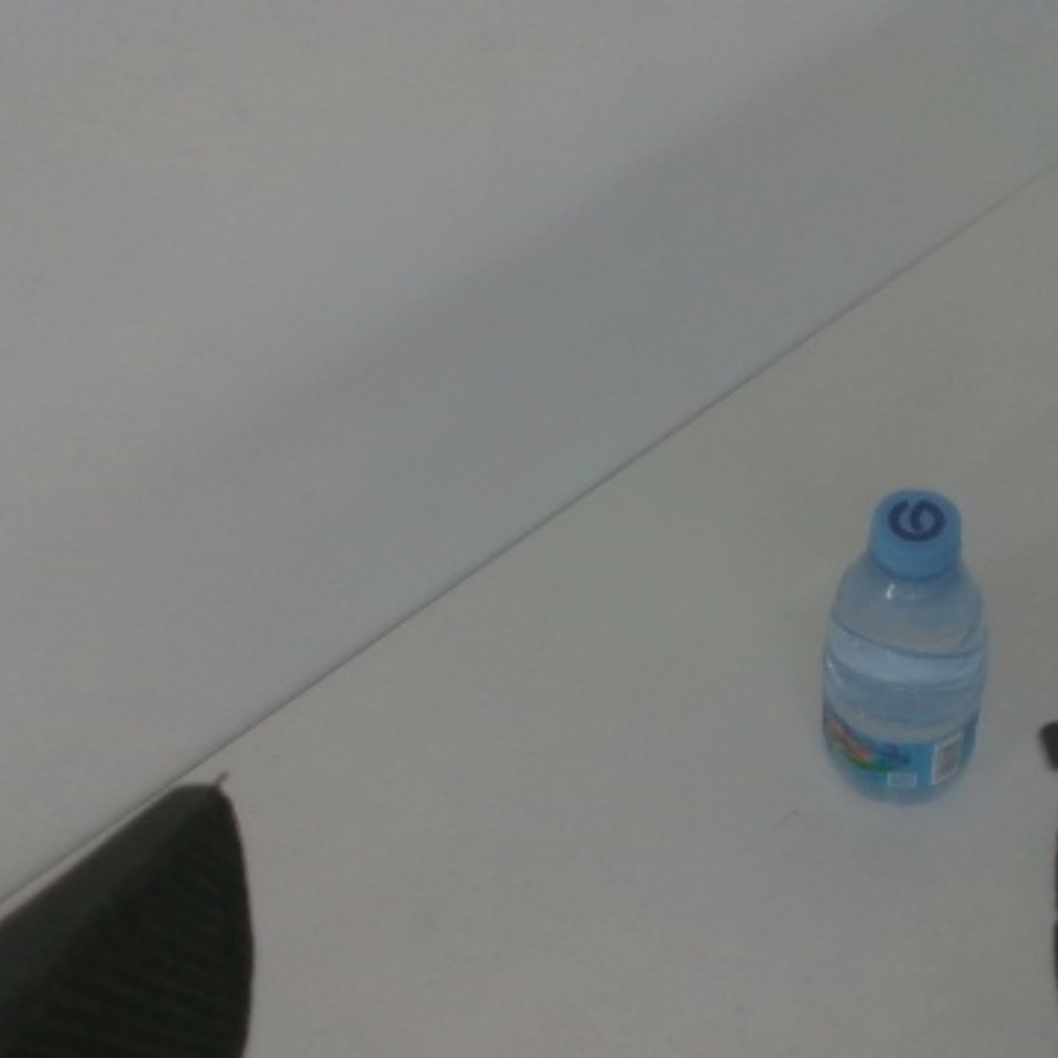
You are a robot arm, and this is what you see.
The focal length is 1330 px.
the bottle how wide 60mm
